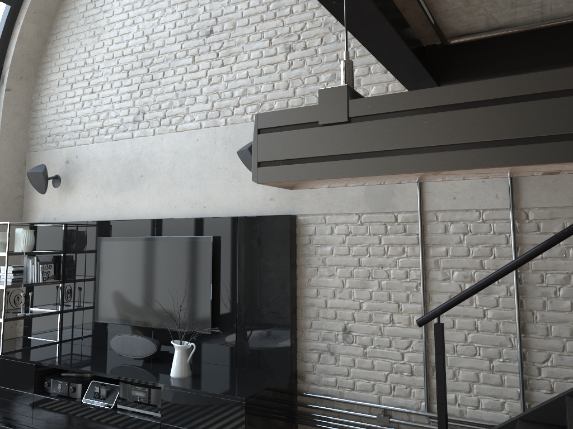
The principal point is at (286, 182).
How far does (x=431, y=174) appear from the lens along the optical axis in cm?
70

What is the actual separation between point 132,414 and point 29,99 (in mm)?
3732

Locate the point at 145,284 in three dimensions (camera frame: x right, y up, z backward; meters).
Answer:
(-1.22, -0.88, -4.28)

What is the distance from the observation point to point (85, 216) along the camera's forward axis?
4.95 meters

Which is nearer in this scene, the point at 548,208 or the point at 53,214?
the point at 548,208

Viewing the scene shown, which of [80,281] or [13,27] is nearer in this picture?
[80,281]

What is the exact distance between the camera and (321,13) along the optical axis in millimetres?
3894

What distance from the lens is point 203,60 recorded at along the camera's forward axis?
4428 mm

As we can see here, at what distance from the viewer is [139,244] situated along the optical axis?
4354mm

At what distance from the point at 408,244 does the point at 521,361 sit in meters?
0.96

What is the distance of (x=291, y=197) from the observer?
12.7 ft

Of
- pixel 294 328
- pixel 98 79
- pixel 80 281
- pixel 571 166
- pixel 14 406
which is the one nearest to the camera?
pixel 571 166

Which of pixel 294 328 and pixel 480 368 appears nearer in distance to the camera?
pixel 480 368

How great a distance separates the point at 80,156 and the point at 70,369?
2.17 m

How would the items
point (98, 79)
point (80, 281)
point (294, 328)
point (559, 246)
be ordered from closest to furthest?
point (559, 246)
point (294, 328)
point (80, 281)
point (98, 79)

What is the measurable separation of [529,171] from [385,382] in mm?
3054

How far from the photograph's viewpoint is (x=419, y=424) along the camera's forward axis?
10.5ft

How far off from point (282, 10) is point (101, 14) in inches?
86.9

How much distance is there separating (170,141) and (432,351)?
2.80 metres

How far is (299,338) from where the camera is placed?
3.71 m

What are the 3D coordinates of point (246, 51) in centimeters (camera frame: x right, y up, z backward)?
(-34, 112, -421)

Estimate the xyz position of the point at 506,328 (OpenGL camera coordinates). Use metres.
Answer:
(1.35, -0.90, -3.05)

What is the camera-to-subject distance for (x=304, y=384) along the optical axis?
366 centimetres
